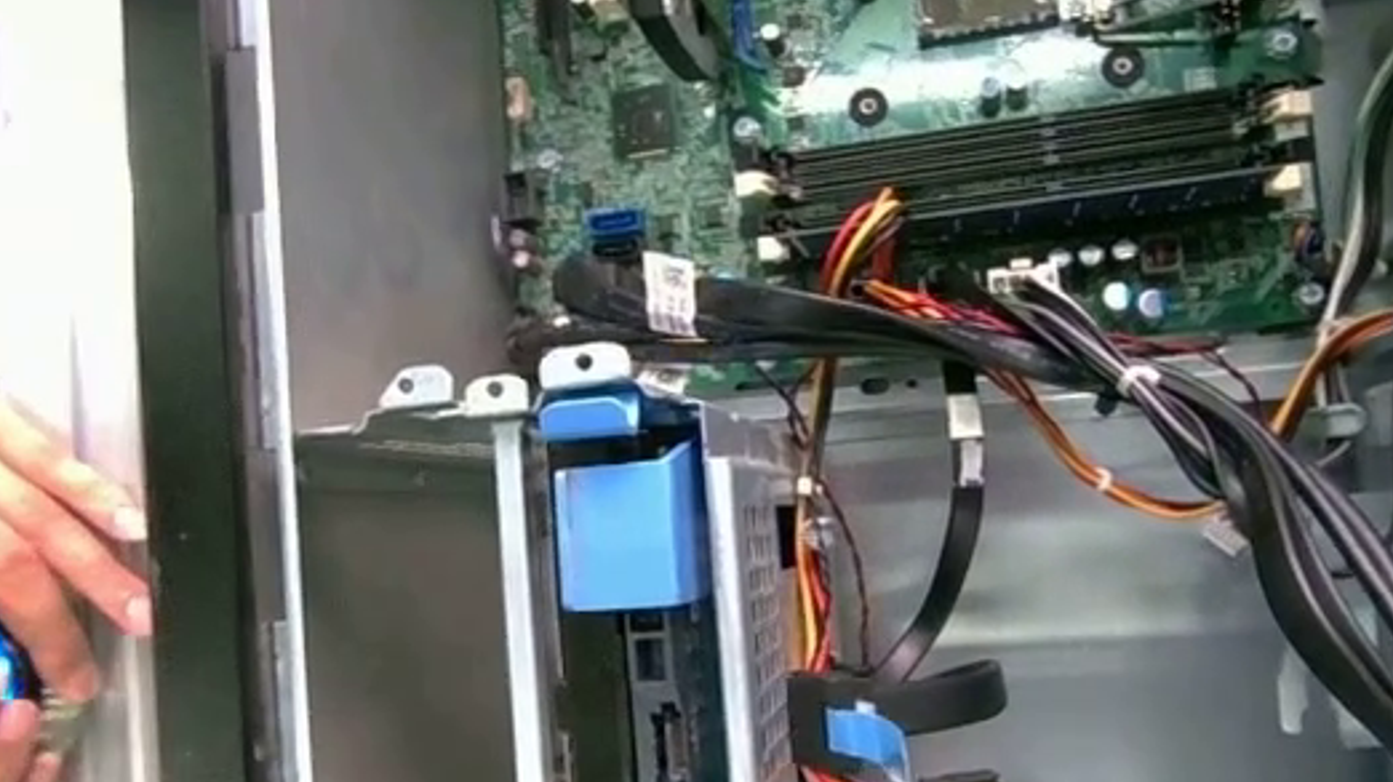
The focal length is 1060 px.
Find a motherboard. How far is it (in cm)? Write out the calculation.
Position in the image: (1036, 30)
Opposite edges: (508, 78), (1314, 78)
Span in the image = 1314 - 508 = 806 px
Real span ≈ 24.4 cm
Distance from the camera = focal length × real span / span in the image = 1060 × 24.4 / 806 = 32.1 cm
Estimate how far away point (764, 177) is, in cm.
31.3
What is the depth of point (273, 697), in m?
0.192
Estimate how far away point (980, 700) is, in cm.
17.9
